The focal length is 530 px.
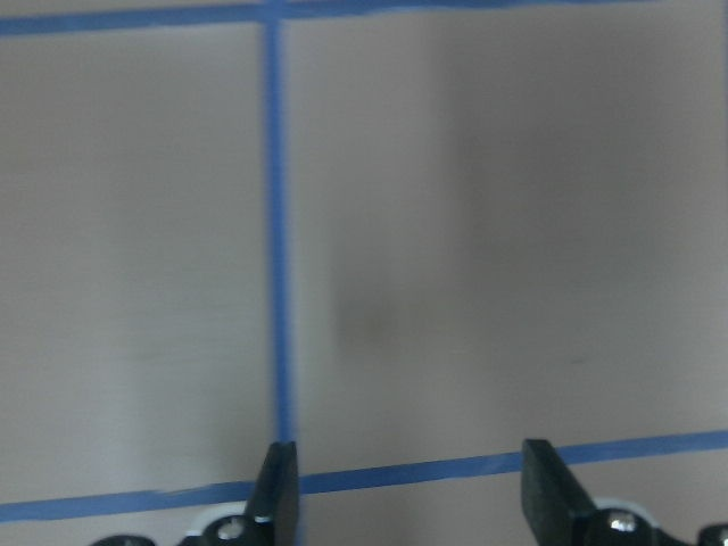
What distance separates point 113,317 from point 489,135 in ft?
0.655

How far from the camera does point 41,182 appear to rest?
0.790ft

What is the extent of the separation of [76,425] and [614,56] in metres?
0.317

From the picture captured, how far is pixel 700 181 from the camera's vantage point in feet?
0.895

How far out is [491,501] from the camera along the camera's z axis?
25.8 centimetres

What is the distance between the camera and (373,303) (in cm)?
25.5

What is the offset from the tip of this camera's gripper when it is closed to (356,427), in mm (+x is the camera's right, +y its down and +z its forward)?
(-17, 15, 92)

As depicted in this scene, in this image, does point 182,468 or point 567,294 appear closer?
point 182,468

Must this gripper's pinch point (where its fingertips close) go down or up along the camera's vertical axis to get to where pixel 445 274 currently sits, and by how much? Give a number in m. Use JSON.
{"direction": "up", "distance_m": 0.058}

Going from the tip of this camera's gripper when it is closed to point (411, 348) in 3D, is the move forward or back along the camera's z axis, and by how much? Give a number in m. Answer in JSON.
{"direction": "forward", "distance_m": 0.096}

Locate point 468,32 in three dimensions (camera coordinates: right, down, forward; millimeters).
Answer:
(50, -121, 262)

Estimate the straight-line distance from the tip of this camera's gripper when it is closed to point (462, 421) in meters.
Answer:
0.104

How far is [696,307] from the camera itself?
10.69 inches

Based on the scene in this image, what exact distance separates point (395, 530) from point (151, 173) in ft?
0.672

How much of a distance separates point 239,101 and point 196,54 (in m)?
0.030

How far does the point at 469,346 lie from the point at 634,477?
0.356ft

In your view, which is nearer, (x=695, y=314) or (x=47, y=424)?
(x=47, y=424)

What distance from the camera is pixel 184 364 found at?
0.245 metres

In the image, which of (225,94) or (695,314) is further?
(695,314)

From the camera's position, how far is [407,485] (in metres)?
0.255

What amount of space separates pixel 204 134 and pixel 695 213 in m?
0.250

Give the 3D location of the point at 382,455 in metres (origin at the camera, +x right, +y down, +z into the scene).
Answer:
(0.008, 0.087, 0.253)

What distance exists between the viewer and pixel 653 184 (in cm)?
27.0

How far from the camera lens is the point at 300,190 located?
25.2 cm

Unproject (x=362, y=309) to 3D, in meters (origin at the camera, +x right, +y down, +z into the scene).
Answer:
(-0.002, 0.017, 0.254)
